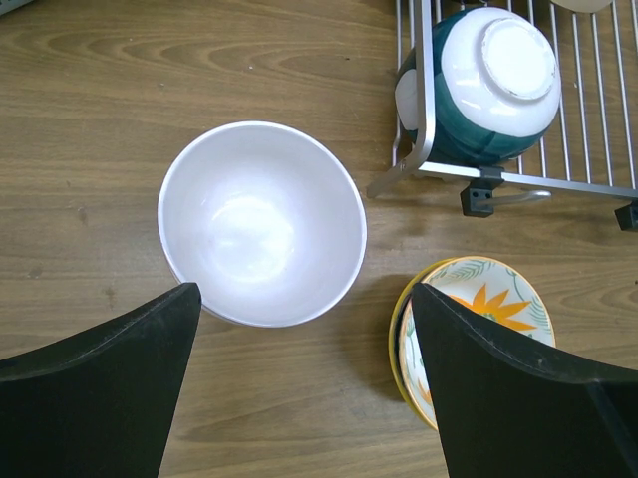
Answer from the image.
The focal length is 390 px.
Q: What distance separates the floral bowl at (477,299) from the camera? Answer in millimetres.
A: ~299mm
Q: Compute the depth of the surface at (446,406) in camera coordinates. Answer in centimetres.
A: ~11.1cm
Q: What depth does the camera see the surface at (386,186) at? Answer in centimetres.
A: ~29.6cm
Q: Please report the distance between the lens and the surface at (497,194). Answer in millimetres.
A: ~352mm
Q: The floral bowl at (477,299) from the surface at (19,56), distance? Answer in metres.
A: ~0.379m
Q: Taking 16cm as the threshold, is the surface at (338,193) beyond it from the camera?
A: Yes
